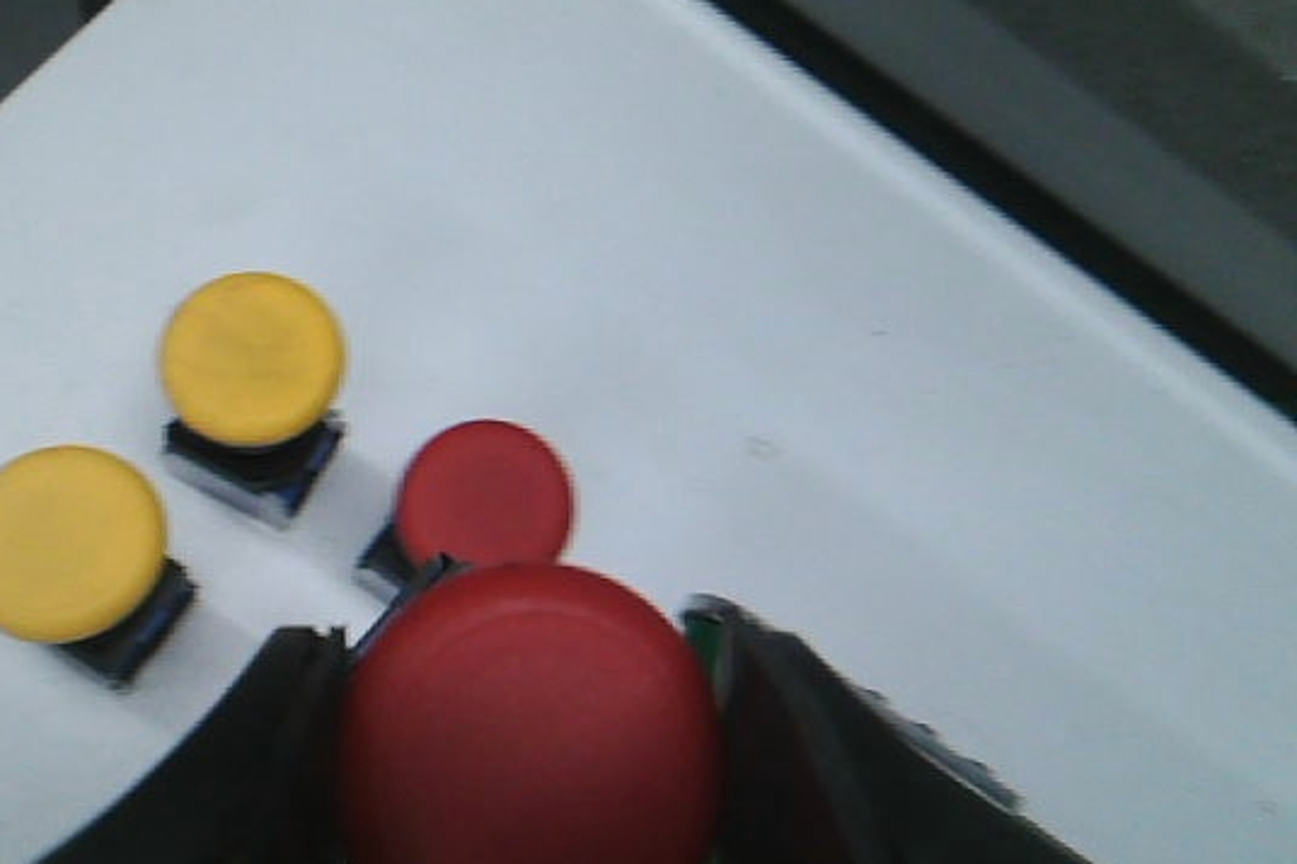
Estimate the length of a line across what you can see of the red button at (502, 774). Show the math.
Real span ≈ 3.6 cm
Opposite edges: (342, 774), (719, 774)
Apparent span = 719 − 342 = 377 px
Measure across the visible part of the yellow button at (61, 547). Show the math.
Real span ≈ 3.8 cm
Opposite edges: (61, 446), (61, 642)
Apparent span = 642 − 446 = 196 px
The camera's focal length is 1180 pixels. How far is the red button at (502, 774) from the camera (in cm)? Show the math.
Distance = focal length × real span / apparent span = 1180 × 3.6 / 377 = 11.3 cm
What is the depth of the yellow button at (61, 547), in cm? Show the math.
Distance = focal length × real span / apparent span = 1180 × 3.8 / 196 = 22.9 cm
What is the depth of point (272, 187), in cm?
34.1
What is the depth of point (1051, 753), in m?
0.336
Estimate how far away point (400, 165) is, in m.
0.351
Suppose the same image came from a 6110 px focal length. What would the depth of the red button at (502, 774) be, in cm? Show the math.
Distance = focal length × real span / apparent span = 6110 × 3.6 / 377 = 58.3 cm
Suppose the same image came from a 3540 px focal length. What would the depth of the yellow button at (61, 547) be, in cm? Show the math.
Distance = focal length × real span / apparent span = 3540 × 3.8 / 196 = 68.6 cm
